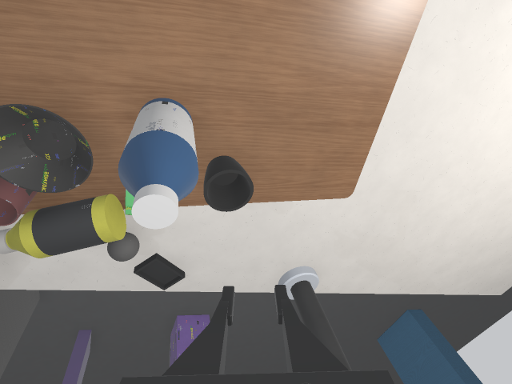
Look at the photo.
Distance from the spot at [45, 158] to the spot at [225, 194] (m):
0.219m
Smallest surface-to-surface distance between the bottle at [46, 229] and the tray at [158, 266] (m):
0.084m
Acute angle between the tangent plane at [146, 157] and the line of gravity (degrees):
29°
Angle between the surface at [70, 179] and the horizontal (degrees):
55°
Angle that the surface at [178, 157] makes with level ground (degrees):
61°
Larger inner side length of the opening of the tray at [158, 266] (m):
0.064m
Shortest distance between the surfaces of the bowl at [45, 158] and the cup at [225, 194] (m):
0.125m
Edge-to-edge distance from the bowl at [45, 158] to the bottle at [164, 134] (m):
0.046m
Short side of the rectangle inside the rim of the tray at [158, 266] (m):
0.040m
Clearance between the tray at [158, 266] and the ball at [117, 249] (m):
0.037m
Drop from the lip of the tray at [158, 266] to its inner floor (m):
0.008m
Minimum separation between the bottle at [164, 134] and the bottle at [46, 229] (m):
0.083m
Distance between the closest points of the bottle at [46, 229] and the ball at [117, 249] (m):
0.011m
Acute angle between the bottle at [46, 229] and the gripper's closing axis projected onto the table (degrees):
5°
